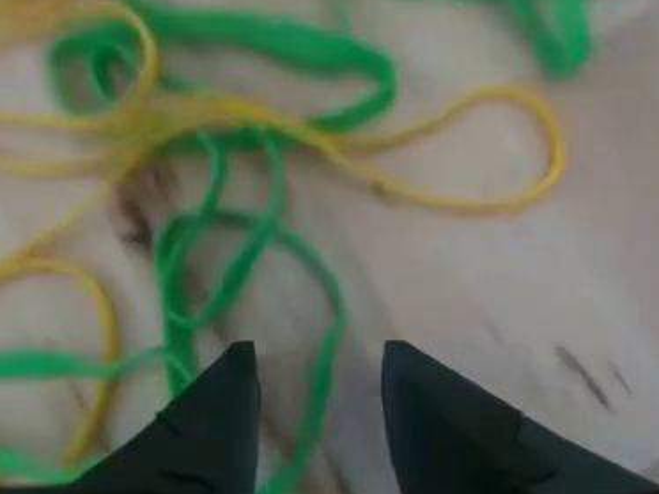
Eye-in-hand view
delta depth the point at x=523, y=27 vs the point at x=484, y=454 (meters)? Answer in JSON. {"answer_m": 0.064}
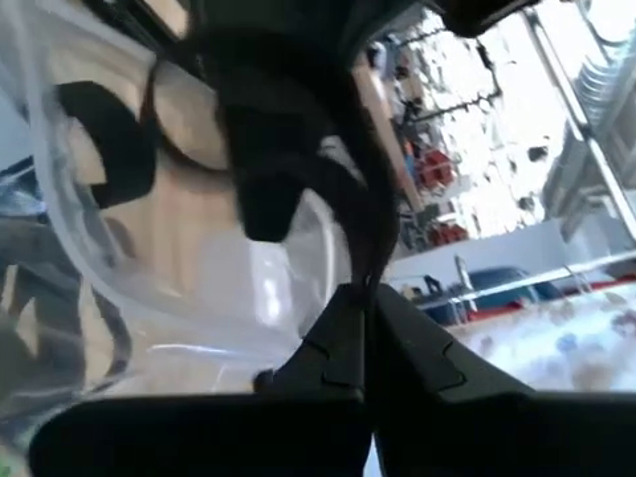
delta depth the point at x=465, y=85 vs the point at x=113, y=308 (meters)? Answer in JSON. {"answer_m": 4.226}
